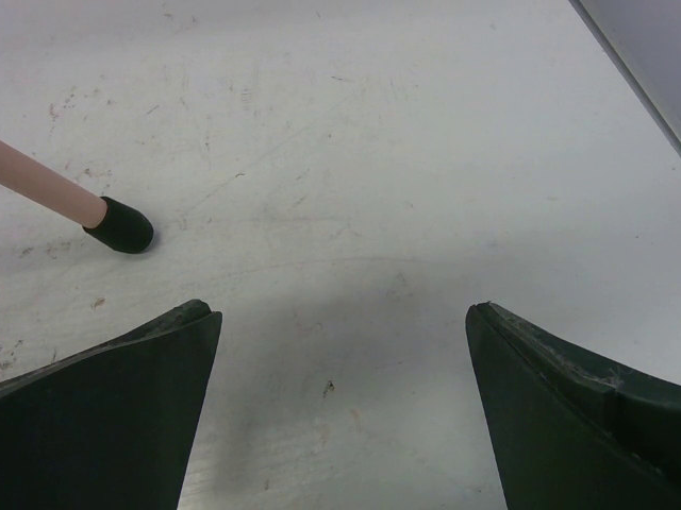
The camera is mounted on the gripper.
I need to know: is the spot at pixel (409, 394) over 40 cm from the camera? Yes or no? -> no
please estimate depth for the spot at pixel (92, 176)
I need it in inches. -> 9.2 in
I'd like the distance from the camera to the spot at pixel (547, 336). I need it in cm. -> 10.9 cm
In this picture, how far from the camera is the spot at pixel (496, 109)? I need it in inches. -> 10.5 in
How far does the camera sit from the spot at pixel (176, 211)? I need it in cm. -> 22.5 cm
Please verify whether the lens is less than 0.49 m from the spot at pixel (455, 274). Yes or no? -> yes
